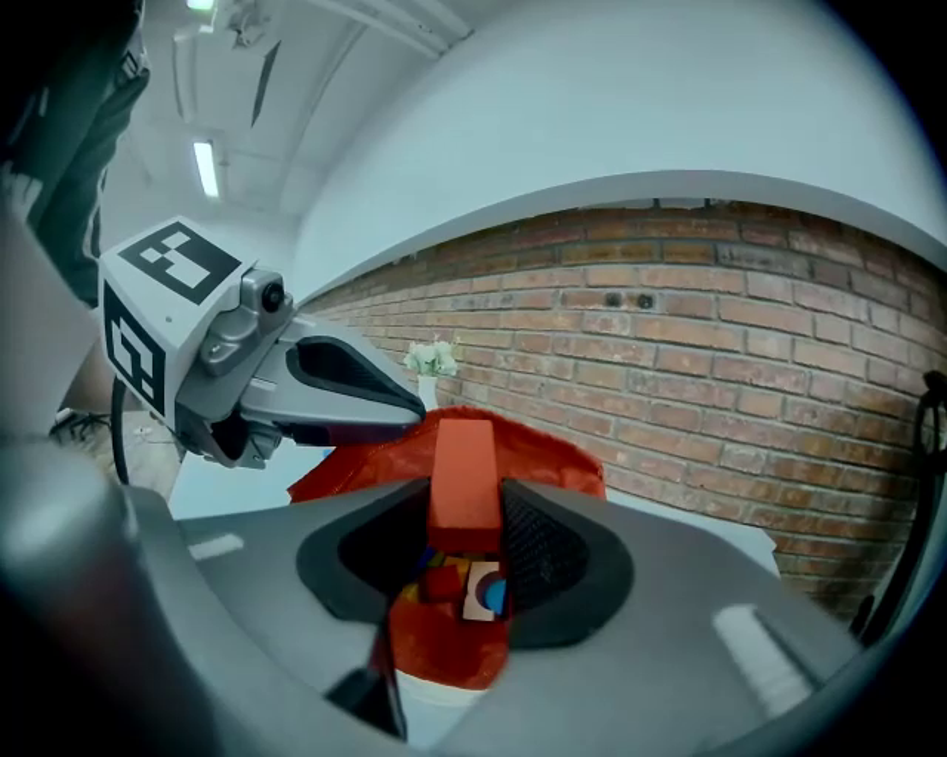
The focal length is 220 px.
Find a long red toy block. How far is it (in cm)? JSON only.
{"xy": [462, 460], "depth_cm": 10.2}
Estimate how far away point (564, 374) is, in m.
0.532
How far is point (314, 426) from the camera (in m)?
0.100
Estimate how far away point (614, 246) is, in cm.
42.4
